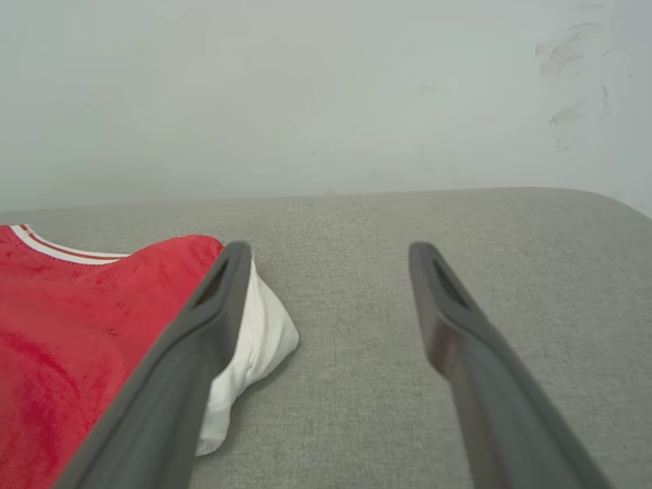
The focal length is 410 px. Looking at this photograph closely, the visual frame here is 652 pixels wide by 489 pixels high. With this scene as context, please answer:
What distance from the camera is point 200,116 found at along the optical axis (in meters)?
0.576

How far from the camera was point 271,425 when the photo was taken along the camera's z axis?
212 millimetres

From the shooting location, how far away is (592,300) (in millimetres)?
283

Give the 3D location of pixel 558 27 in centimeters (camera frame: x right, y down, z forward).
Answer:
(31.1, -29.0, 51.3)

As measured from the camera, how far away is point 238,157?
613 mm

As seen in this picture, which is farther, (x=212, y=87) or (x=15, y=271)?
(x=212, y=87)

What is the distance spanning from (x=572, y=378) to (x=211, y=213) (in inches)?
13.35

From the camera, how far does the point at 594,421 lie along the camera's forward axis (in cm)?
20.9

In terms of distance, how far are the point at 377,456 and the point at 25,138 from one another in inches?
26.90

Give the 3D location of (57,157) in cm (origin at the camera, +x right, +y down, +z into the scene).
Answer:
(-42.1, -13.7, 61.2)

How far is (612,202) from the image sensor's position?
0.435 metres

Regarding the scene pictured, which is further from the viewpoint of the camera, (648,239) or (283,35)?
(283,35)

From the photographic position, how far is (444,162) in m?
0.619

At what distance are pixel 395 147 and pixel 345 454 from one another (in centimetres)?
48.7

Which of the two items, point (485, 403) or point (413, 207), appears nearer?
point (485, 403)

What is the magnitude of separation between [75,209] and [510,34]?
593 millimetres

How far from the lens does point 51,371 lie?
0.232m

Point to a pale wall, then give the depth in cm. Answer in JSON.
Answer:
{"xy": [292, 63], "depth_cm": 53.7}
